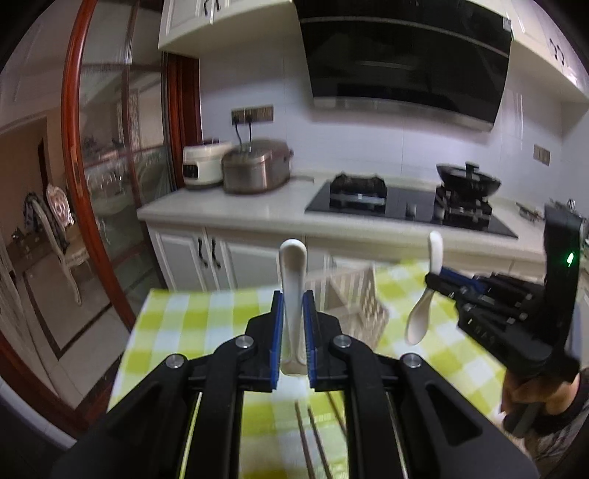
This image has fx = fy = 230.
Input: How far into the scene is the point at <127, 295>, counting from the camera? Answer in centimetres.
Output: 97.9 centimetres
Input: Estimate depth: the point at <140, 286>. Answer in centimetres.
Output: 109.0 centimetres
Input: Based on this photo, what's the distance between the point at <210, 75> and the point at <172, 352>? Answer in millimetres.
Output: 1427 millimetres
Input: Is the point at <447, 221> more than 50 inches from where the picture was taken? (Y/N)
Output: N
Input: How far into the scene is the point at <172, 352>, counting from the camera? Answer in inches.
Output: 14.0 inches
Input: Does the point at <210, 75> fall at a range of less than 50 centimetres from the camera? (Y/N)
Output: N
